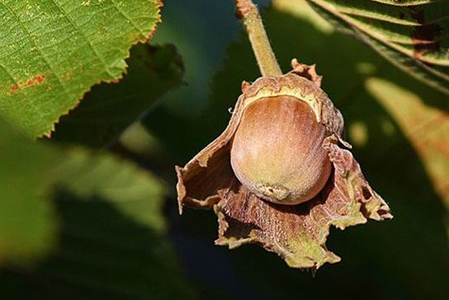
the brown nut shell at x=281, y=150 width, estimated ... 1.7 cm
grip width for the dried husk at x=274, y=218 ... 3.6 cm
the brown nut shell at x=281, y=150 vs the green leaf at x=122, y=97 farther ... The green leaf
